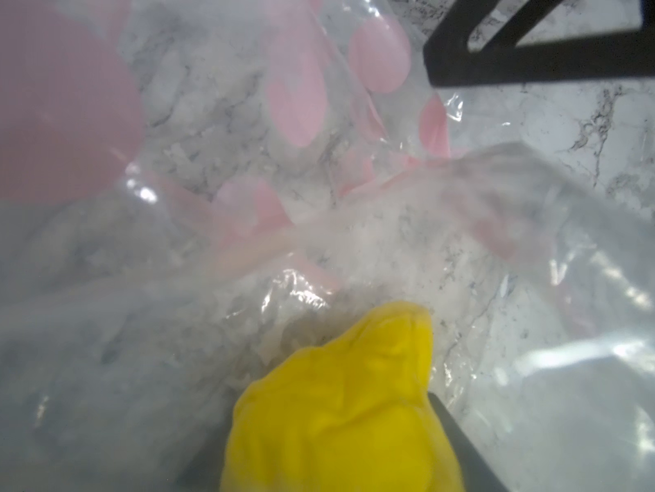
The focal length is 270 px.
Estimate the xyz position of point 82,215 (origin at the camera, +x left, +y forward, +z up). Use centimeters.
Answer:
(9.0, 10.1, 1.1)

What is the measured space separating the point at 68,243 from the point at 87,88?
0.201ft

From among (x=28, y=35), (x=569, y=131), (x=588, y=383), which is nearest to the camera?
(x=28, y=35)

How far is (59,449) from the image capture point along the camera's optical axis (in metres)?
0.08

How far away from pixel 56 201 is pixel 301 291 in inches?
3.73

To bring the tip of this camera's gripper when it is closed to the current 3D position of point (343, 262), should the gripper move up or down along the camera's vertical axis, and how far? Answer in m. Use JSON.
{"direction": "up", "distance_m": 0.045}

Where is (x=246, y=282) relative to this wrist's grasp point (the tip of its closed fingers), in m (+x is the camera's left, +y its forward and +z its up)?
(0.032, 0.015, 0.038)

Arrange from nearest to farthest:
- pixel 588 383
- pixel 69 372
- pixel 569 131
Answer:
pixel 69 372
pixel 588 383
pixel 569 131

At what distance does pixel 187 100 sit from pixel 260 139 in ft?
0.12

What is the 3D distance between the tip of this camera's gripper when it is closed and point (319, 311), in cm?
3.3

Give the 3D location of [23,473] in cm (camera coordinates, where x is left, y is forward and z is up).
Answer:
(9.0, 8.0, -6.3)

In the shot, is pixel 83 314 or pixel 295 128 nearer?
pixel 83 314

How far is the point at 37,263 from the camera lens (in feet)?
0.31

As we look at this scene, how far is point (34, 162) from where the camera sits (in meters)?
0.10

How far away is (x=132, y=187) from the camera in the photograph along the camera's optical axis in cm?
10.8

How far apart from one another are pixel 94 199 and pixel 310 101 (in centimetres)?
10.1

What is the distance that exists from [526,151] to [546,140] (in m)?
0.02

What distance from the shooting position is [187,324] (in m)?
0.10

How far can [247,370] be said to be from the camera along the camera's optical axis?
0.10 meters

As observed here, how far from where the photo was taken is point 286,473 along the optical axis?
59 mm

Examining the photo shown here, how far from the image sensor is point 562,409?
0.13 metres

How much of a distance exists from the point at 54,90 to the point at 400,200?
15.2 cm

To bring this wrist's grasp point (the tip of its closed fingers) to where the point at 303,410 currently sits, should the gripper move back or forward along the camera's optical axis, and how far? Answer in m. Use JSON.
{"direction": "back", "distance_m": 0.027}

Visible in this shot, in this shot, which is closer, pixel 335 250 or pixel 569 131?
pixel 335 250

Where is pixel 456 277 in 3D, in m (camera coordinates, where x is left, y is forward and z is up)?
(-0.064, 0.136, -0.015)

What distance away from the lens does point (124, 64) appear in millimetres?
120

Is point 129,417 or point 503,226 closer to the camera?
point 129,417
